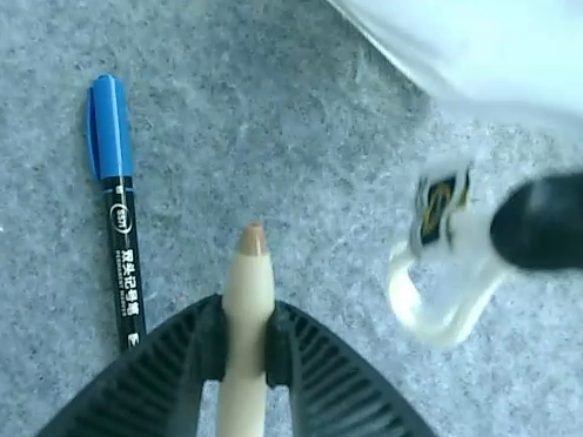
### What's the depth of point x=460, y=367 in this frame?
23.1 centimetres

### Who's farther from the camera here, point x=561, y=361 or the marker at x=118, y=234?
Point x=561, y=361

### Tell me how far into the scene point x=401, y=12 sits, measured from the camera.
24.2 centimetres

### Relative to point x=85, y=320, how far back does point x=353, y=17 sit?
3.8 centimetres

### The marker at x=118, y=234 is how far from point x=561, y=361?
19.9 centimetres

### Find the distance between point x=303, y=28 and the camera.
23.2 centimetres

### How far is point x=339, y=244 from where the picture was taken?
22.5 centimetres

